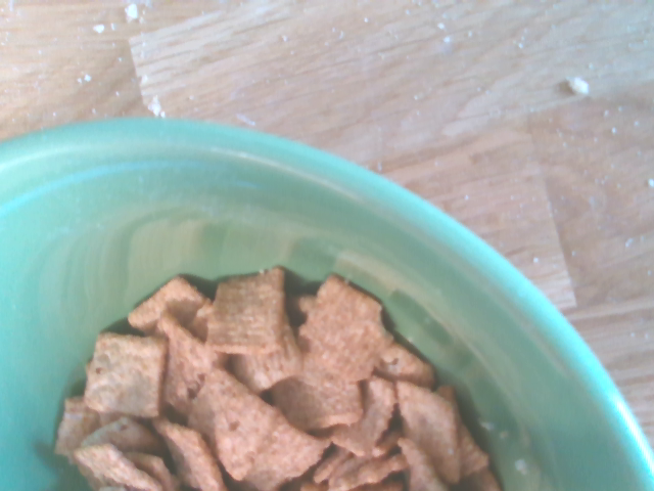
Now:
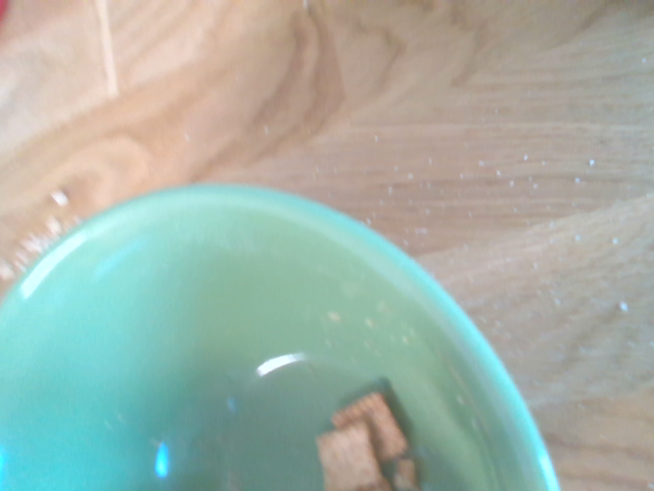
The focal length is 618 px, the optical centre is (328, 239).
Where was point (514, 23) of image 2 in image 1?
out of view
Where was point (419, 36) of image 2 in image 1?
out of view
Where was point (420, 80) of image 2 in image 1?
out of view
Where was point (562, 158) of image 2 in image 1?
out of view
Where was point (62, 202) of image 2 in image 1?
out of view
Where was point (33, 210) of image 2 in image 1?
out of view
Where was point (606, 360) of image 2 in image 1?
out of view
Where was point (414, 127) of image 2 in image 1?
out of view
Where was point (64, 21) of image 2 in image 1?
out of view
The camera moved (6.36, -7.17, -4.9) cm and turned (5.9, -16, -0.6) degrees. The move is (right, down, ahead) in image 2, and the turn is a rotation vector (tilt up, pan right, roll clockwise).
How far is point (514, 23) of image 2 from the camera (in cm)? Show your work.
In image 1: out of view, so can't triangulate
Depth by eye ≈ 18.8 cm
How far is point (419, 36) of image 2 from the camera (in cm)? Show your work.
In image 1: out of view, so can't triangulate
Depth by eye ≈ 20.2 cm
